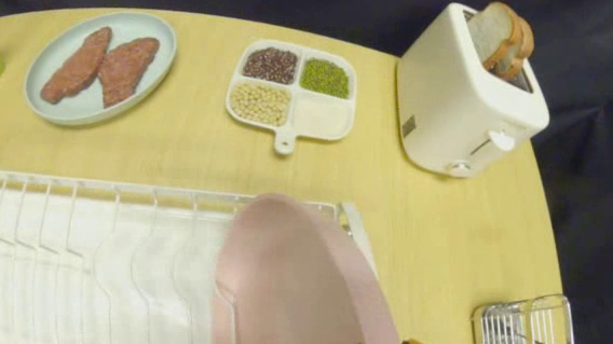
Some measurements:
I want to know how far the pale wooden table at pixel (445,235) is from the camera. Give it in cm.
43.2 cm from the camera.
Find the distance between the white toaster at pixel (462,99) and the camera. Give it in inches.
13.7 in.
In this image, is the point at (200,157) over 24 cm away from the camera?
Yep.
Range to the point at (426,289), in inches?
Approximately 15.0 in.
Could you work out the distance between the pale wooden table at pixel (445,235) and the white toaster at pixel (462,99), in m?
0.211 m
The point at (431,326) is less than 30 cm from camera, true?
Nope.
